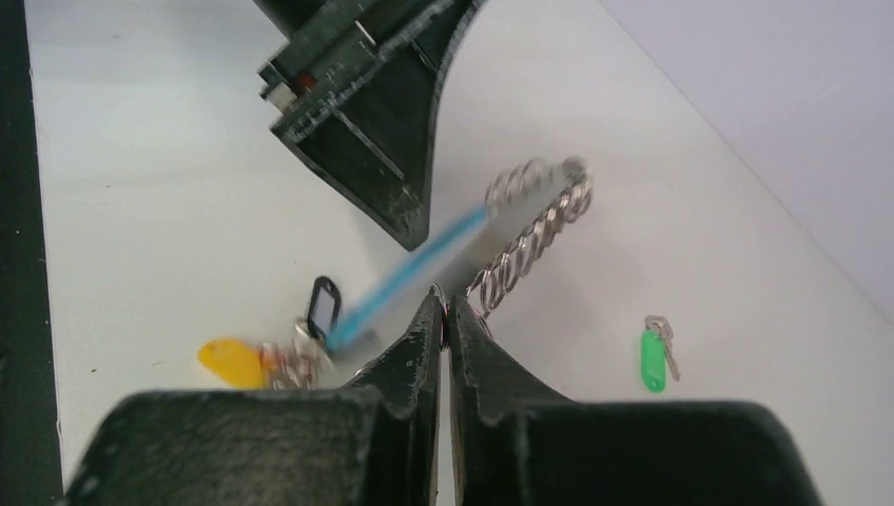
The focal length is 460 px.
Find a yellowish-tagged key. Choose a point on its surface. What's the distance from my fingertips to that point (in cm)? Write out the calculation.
Where the fingertips would meet: at (445, 305), depth ≈ 14.9 cm
Yellowish-tagged key: at (231, 358), depth ≈ 23.5 cm
Ahead = object depth - fingertip depth = 23.5 - 14.9 = 8.6 cm
Right of the fingertips ≈ -11.3 cm
Down from the fingertips ≈ 3.8 cm
Straight-line distance = √(ahead² + right² + down²) = √(8.6² + (-11.3)² + 3.8²) = 14.7 cm
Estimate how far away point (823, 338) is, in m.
0.431
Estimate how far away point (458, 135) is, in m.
0.409
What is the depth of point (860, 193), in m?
0.485
